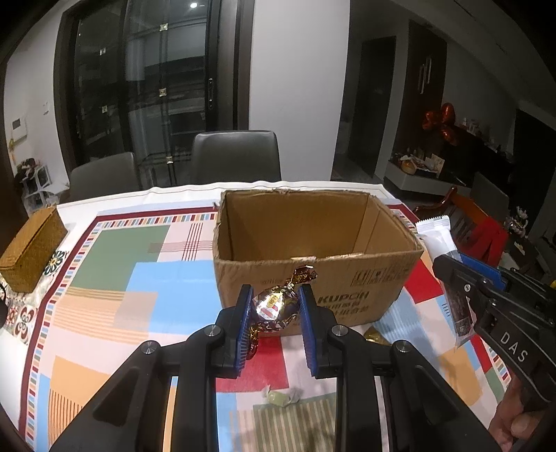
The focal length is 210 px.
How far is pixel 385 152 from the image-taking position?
230.7 centimetres

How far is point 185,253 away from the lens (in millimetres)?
398

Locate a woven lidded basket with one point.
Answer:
[31,250]

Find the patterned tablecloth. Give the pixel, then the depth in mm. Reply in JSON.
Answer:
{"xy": [115, 278], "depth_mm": 328}

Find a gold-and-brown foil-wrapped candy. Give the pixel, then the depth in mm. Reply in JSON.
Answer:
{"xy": [275, 306], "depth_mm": 106}

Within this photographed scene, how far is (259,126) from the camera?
3.953 ft

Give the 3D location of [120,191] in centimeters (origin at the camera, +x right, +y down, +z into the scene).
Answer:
(-59.5, -17.2, 65.2)

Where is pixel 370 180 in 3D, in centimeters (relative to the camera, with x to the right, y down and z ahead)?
(128.1, -75.3, 261.2)

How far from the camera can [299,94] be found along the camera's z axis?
3.604ft

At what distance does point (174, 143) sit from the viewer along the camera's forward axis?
1.302 m

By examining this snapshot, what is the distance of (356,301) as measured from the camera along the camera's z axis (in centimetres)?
23.7

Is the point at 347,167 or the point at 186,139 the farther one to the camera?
the point at 347,167

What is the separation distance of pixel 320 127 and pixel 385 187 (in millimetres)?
1586

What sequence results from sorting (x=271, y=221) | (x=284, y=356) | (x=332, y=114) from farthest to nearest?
1. (x=332, y=114)
2. (x=271, y=221)
3. (x=284, y=356)

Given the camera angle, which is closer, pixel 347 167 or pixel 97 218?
pixel 97 218

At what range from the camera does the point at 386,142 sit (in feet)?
7.435

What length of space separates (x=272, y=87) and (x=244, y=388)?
1.367 metres

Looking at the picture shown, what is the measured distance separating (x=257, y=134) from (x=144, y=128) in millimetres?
986

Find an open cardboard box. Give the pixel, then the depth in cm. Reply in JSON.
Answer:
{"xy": [351, 296], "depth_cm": 22.8}

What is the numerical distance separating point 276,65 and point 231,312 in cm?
135.5

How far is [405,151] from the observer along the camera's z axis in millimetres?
2110
